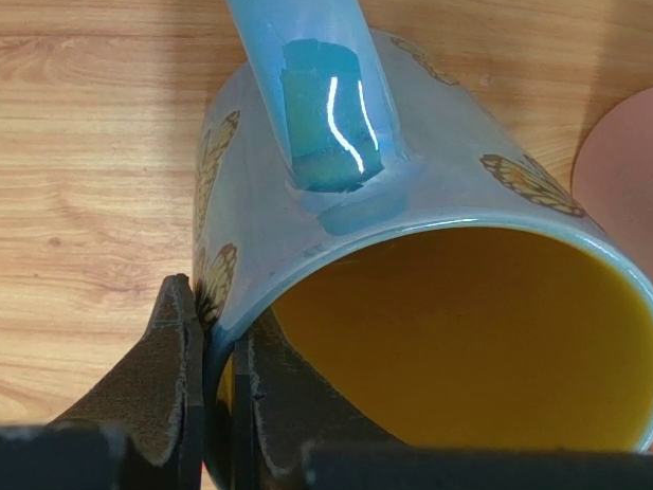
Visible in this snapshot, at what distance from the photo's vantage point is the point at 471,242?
0.599 ft

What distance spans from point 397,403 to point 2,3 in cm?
16.6

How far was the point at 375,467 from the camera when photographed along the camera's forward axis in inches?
1.33

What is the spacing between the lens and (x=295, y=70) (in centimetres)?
10.5

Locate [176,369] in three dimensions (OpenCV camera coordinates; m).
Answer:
(-0.020, 0.017, 0.091)

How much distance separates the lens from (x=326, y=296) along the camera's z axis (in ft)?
0.63

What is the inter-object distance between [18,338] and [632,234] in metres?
0.20

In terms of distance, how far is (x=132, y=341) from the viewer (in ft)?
0.81

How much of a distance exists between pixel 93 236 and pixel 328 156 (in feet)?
0.48

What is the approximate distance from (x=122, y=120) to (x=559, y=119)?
143 millimetres

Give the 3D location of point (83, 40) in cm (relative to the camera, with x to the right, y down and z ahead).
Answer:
(-7.7, -6.5, 20.7)

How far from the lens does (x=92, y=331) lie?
0.802 ft

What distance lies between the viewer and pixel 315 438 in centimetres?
7.2

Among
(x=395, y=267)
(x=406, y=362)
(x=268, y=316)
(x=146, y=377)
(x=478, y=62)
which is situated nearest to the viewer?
(x=146, y=377)

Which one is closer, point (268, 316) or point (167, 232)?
point (268, 316)

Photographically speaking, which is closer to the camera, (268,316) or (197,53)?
(268,316)

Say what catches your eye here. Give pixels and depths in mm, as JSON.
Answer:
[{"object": "light-blue mug", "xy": [365, 206], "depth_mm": 110}]

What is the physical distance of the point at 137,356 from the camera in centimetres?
9.6
